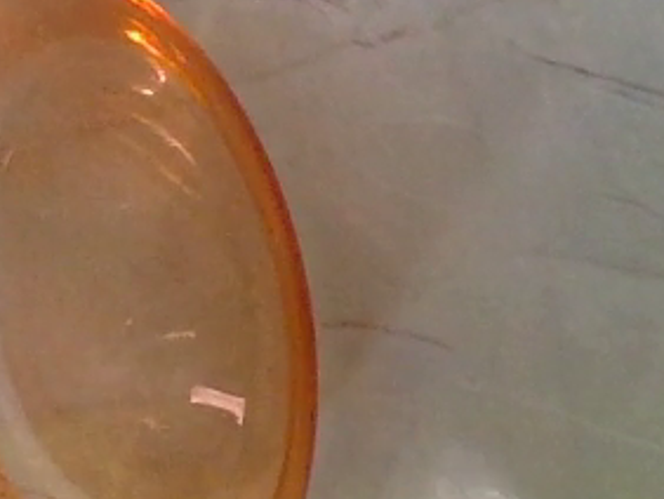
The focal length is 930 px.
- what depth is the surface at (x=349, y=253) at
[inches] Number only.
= 4.5
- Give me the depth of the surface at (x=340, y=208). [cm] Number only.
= 11.4
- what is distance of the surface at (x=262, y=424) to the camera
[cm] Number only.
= 12.5
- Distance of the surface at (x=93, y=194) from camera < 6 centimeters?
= no
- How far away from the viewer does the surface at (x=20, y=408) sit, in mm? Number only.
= 153
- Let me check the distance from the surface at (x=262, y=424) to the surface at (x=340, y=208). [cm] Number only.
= 3.2
